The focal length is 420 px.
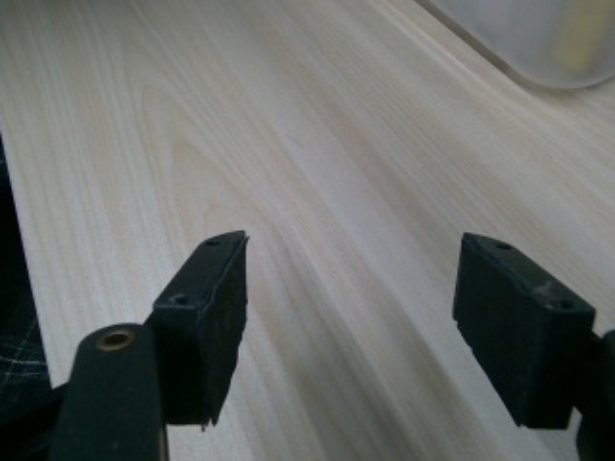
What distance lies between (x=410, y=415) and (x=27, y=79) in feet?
0.777

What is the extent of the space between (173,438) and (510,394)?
94 mm

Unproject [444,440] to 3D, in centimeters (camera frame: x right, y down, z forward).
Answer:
(3.8, 5.8, 11.4)

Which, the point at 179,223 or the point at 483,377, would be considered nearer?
the point at 483,377

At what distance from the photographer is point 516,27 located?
155mm

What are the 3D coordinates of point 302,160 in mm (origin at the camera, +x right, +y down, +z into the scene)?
(-2, -28, 166)

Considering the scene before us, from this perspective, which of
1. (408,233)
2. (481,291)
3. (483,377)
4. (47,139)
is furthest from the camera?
(47,139)

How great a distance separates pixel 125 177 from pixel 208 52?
0.253 feet

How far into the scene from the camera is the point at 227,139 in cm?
17.7

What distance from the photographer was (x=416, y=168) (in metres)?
0.158

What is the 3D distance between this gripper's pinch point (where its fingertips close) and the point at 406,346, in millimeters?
37

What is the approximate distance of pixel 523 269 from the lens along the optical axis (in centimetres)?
7.7

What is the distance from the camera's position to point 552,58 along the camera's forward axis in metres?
0.152

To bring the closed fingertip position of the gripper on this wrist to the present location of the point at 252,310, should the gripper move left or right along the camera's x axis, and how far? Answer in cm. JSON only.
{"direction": "left", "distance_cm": 2.8}

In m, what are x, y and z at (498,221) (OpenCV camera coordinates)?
(0.066, -0.003, 0.143)

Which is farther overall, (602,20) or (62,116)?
(62,116)

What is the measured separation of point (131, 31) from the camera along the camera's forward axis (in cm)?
22.2

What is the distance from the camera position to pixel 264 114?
181 millimetres

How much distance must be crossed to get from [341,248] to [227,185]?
53mm

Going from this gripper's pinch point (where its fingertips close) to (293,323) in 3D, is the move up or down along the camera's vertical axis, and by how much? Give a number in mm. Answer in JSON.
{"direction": "down", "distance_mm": 22}

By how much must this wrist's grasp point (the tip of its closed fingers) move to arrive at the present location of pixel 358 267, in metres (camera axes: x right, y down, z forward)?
(0.008, 0.004, 0.030)

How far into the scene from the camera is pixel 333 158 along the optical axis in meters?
0.165

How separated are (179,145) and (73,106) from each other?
0.213 ft

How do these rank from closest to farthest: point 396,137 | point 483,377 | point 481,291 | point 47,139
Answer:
point 481,291
point 483,377
point 396,137
point 47,139

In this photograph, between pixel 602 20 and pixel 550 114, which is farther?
pixel 550 114

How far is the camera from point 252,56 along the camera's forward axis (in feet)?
0.654
